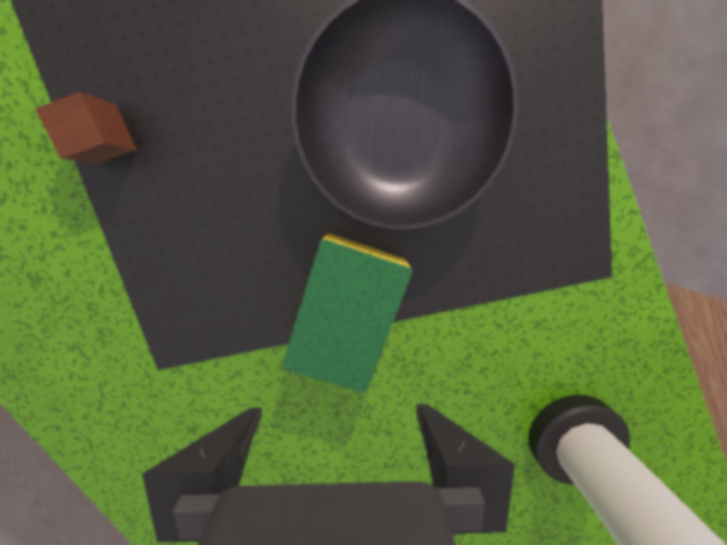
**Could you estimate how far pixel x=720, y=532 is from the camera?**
368 millimetres.

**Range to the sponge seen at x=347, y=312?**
256 millimetres.

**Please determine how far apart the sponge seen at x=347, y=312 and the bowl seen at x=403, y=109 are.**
165 millimetres.

